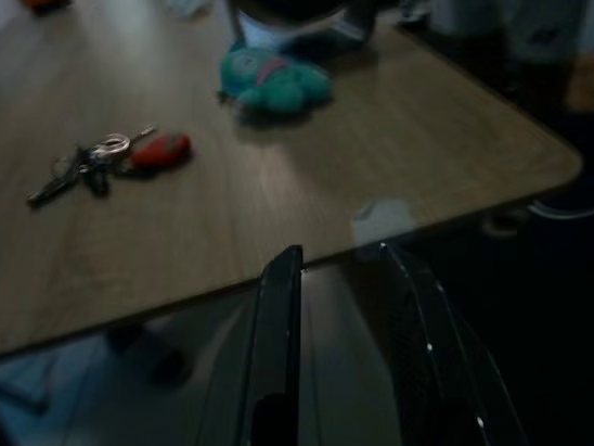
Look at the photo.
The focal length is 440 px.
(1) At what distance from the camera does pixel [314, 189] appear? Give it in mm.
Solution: 291 mm
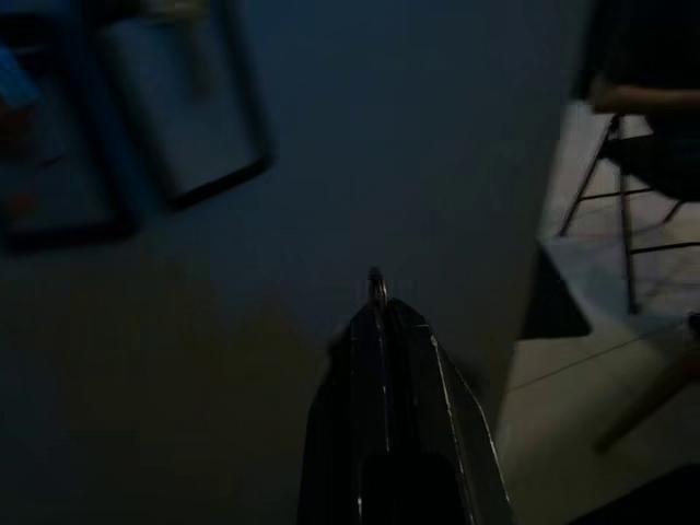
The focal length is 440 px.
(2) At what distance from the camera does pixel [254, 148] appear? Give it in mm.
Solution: 236 mm
